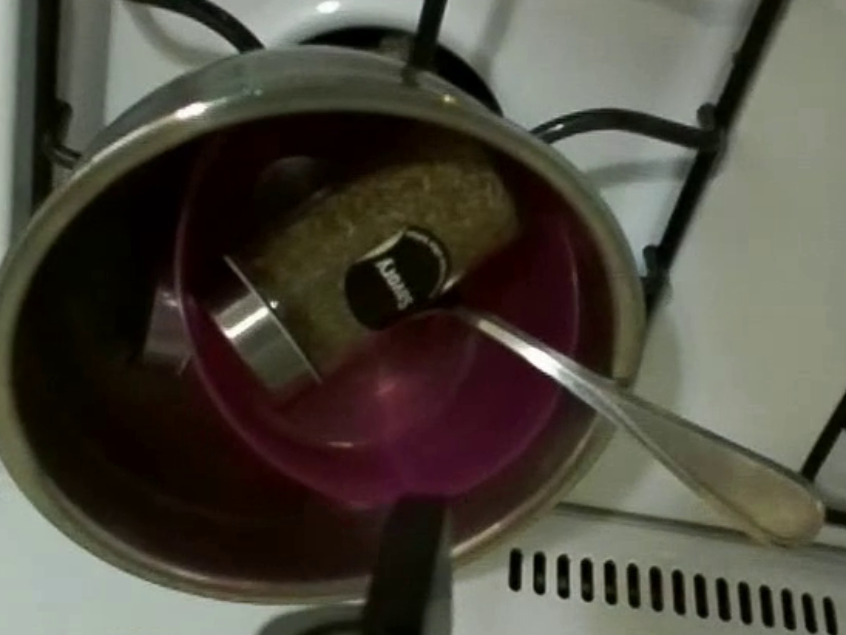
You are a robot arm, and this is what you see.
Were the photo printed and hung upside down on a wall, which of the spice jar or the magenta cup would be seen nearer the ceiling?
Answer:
The magenta cup.
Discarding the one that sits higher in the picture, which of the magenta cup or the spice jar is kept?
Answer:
The magenta cup.
